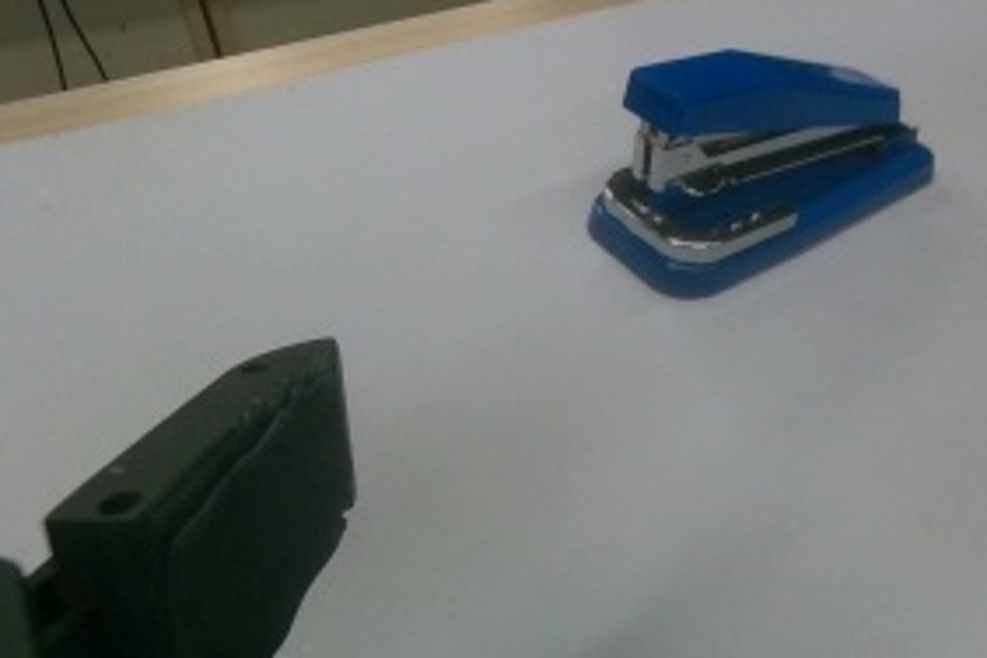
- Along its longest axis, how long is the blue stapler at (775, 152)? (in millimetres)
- 111 mm
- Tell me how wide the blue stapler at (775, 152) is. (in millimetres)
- 69 mm
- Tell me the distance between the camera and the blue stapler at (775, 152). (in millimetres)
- 253 mm
